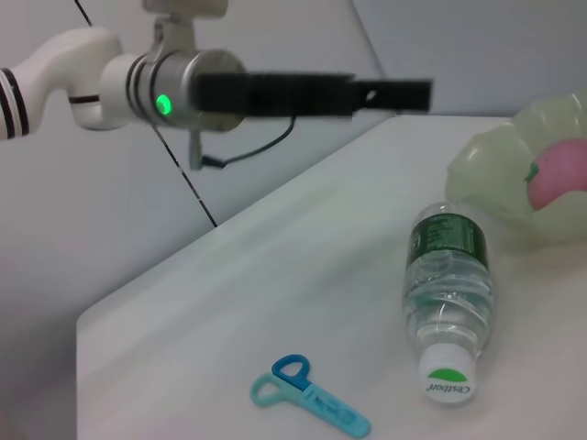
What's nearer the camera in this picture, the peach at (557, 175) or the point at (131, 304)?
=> the peach at (557, 175)
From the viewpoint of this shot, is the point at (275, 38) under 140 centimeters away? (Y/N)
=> Y
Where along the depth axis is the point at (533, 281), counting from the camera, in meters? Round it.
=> 0.41 meters
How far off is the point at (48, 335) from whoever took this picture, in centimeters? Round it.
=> 80 centimeters
